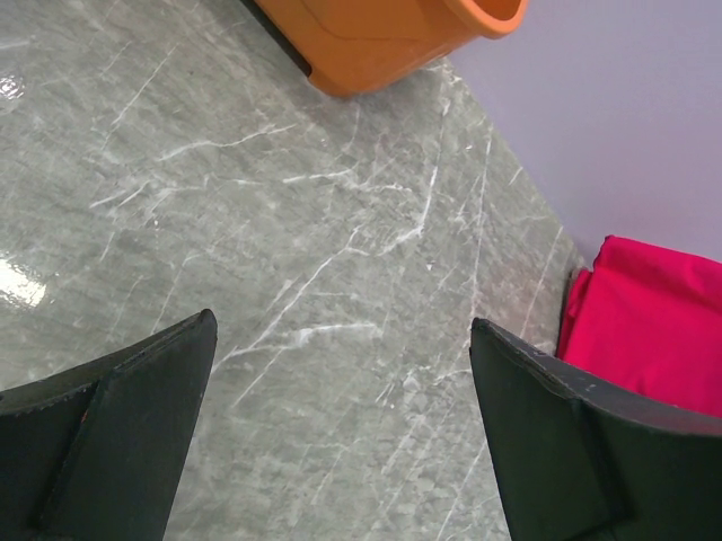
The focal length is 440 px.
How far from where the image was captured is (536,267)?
0.671m

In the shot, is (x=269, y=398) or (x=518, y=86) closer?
(x=269, y=398)

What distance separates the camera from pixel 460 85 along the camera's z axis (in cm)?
60.1

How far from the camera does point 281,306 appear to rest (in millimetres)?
352

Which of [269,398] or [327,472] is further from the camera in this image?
[327,472]

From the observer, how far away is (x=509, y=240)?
0.625 meters

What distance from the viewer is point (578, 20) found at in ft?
1.670

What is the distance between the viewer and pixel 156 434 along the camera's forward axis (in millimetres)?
107

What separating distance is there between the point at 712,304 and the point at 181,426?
0.706m

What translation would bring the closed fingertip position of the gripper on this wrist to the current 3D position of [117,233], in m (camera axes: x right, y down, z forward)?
(-0.147, -0.043, 0.128)

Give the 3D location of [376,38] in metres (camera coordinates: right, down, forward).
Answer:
(0.013, -0.182, 0.340)

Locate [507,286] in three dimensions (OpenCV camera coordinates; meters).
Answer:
(0.202, 0.018, 0.603)

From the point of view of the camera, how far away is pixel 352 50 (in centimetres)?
35.7

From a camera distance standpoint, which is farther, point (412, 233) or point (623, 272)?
point (623, 272)

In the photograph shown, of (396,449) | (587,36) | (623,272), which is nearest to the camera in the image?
(396,449)

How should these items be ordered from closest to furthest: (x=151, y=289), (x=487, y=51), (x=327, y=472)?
(x=151, y=289) < (x=327, y=472) < (x=487, y=51)

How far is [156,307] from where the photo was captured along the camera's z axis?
0.287 m

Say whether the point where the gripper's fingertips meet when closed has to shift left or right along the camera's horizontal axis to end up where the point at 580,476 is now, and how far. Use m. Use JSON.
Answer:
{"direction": "right", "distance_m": 0.044}

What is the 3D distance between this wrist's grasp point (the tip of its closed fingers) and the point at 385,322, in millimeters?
283

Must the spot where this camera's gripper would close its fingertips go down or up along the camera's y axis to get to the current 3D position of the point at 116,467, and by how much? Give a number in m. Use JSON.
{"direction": "down", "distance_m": 0.022}

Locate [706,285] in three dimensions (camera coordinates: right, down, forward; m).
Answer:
(0.473, 0.017, 0.594)

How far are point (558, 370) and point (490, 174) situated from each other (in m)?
0.563

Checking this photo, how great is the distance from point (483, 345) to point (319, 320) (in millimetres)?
252

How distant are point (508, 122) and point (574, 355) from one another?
361 mm

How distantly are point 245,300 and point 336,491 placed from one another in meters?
0.175

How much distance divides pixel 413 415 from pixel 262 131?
30.0 cm

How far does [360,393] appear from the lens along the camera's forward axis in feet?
1.291
